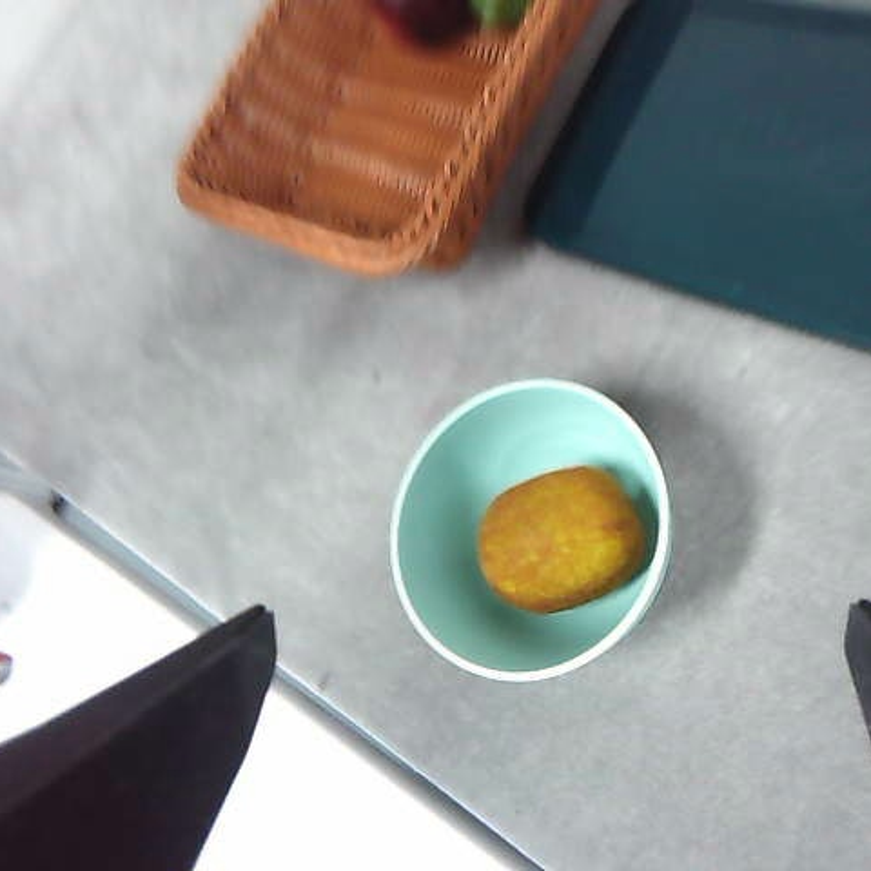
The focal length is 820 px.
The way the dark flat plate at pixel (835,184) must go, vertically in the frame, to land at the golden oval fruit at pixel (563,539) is down.
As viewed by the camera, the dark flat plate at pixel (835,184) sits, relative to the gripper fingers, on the right.
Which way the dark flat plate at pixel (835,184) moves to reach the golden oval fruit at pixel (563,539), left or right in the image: left.
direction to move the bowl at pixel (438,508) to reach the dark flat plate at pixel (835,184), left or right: right
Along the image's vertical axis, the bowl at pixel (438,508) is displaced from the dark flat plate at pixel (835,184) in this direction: down.
